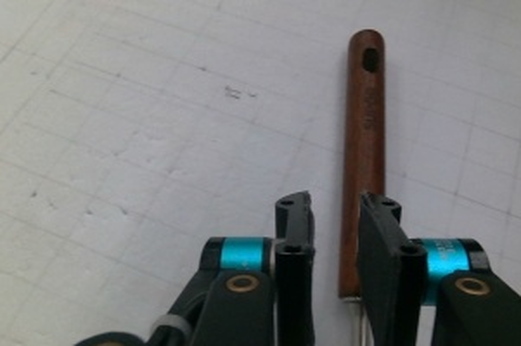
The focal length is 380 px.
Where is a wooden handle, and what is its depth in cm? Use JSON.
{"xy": [362, 146], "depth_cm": 15.9}
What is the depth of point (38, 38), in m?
0.19
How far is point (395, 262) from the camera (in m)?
0.07
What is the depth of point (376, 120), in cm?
16.4
